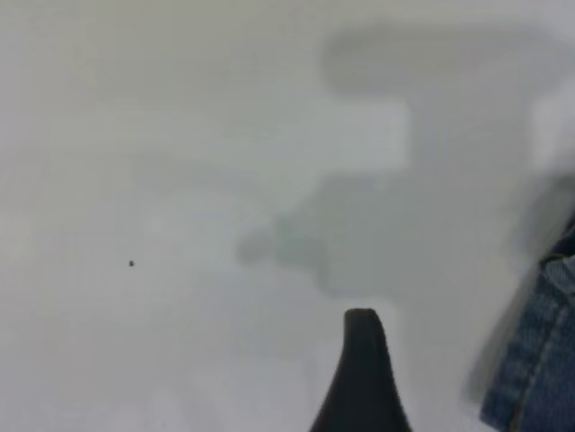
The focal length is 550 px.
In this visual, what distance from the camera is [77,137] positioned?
0.254 meters

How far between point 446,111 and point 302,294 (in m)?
0.099

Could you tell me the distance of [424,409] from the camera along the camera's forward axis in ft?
0.780

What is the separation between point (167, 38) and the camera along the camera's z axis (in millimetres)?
245

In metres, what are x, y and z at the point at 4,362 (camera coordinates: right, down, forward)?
(-0.139, 0.068, 0.267)

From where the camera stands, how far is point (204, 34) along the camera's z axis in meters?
0.242

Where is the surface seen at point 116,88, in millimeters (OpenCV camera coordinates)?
(-80, -60, 250)

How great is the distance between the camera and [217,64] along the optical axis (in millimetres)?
242

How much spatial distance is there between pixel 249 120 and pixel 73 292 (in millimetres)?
116

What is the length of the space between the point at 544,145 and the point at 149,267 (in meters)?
0.178

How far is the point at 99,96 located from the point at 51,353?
0.402 ft

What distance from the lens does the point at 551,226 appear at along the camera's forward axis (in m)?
0.228

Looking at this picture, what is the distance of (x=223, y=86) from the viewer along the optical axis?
9.54 inches

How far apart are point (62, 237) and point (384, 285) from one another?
15.0 centimetres

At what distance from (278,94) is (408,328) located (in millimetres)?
115

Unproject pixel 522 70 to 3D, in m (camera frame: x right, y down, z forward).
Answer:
(0.092, -0.061, 0.224)

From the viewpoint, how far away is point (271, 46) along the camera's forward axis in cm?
23.8

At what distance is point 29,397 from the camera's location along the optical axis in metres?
0.267
